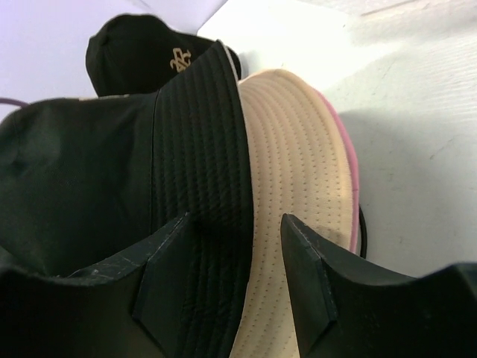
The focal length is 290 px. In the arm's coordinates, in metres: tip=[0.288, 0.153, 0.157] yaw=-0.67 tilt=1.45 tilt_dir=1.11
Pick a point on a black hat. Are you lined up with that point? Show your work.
Black hat: pixel (100, 171)
Where the gripper would land if it went straight down: (231, 214)
Offset right in the picture: about -0.047 m
Offset up in the picture: about 0.029 m
Picture right, in the arm's axes = (cos(yaw), sin(yaw)) = (cos(-0.67), sin(-0.67)) = (0.784, -0.621)
Picture up, in the arm's axes = (-sin(yaw), cos(yaw)) = (0.621, 0.784)
Move = offset right * picture right + offset up * picture up = -0.047 * (0.784, -0.621) + 0.029 * (0.621, 0.784) = (-0.019, 0.052) m
New position = tip + move = (0.288, 0.153) + (-0.019, 0.052) = (0.269, 0.205) m
Length of the move = sqrt((-0.019)^2 + 0.052^2) = 0.055 m
Lined up (within 0.02 m)? 0.055 >= 0.02, so no
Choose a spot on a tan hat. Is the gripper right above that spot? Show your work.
Tan hat: pixel (297, 151)
Where the gripper would land if it went straight down: (231, 214)
Offset right in the picture: about 0.020 m
Offset up in the picture: about 0.038 m
Picture right, in the arm's axes = (cos(yaw), sin(yaw)) = (cos(-0.67), sin(-0.67)) = (0.784, -0.621)
Picture up, in the arm's axes = (-sin(yaw), cos(yaw)) = (0.621, 0.784)
Move = offset right * picture right + offset up * picture up = 0.020 * (0.784, -0.621) + 0.038 * (0.621, 0.784) = (0.039, 0.017) m
New position = tip + move = (0.288, 0.153) + (0.039, 0.017) = (0.327, 0.170) m
Length of the move = sqrt(0.039^2 + 0.017^2) = 0.043 m
Lined up (within 0.02 m)? 0.043 >= 0.02, so no
